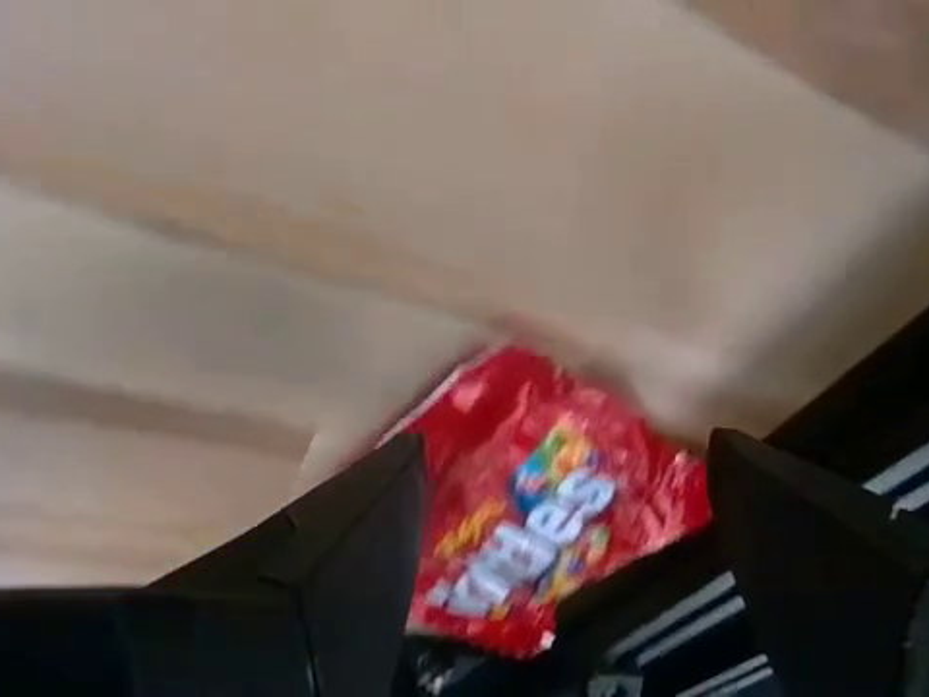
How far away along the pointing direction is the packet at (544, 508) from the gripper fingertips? 0.2 in
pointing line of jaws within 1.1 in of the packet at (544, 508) yes
